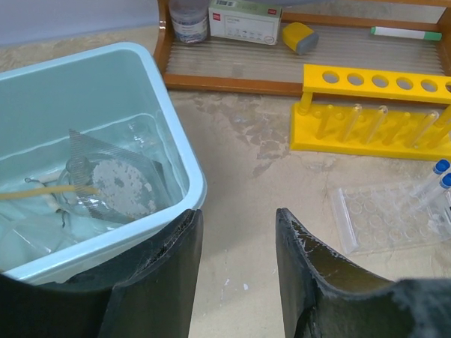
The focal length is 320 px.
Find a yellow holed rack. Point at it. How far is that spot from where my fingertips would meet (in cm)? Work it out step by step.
Where the fingertips would meet: pixel (238, 213), depth ≈ 14.8 cm
Yellow holed rack: pixel (324, 131), depth ≈ 44.1 cm
Forward = object depth − fingertip depth = 44.1 − 14.8 = 29.3 cm
Right of the fingertips ≈ 10.2 cm
Down from the fingertips ≈ -6.5 cm
Distance = √(forward² + right² + down²) = √(29.3² + 10.2² + (-6.5)²) = 31.7 cm
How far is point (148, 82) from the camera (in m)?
0.332
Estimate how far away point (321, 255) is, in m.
0.089
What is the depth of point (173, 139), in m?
0.288
